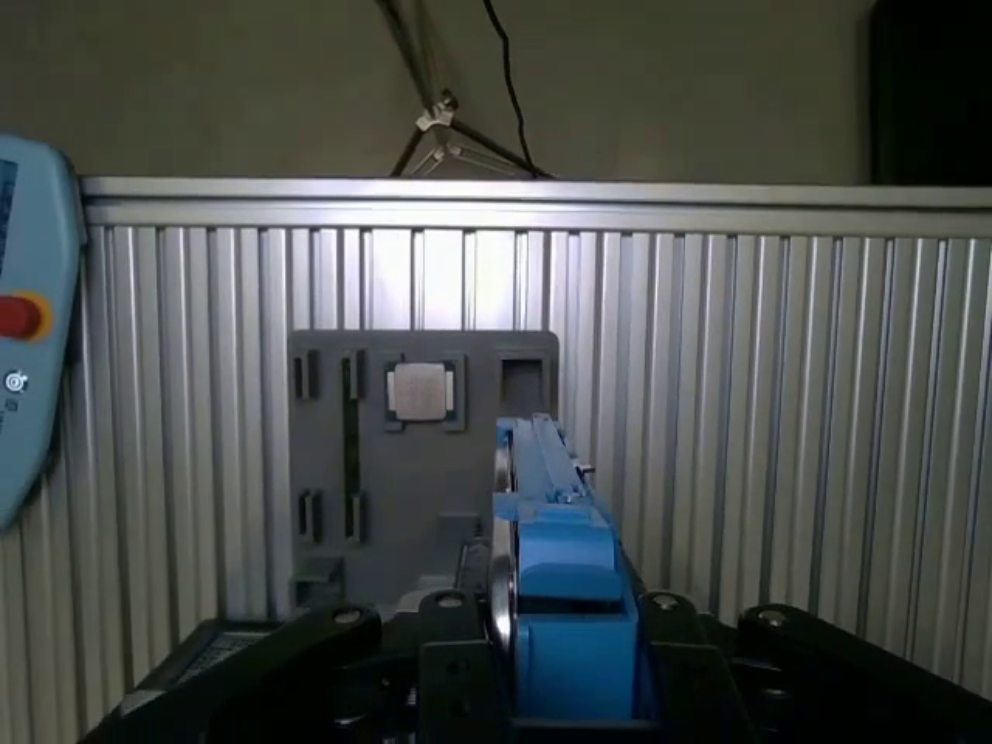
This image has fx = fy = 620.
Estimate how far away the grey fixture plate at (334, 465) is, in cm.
48.4
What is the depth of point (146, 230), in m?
0.47
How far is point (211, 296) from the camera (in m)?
0.47
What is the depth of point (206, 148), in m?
1.19
